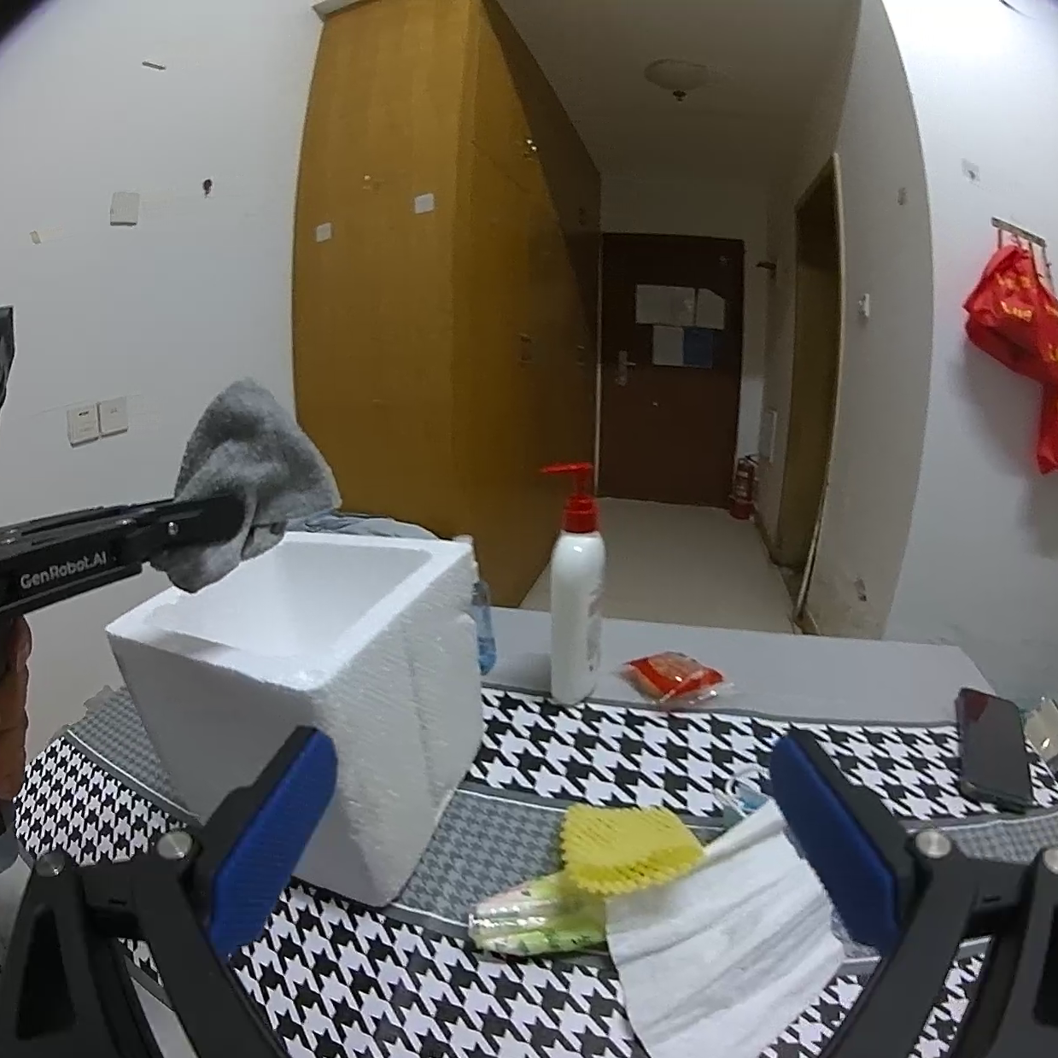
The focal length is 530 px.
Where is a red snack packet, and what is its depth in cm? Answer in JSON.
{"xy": [667, 676], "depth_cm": 44.1}
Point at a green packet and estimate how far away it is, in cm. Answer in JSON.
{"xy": [543, 915], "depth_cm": 22.8}
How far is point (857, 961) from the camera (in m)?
0.20
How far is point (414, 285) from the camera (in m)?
1.28
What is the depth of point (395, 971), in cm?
21.1
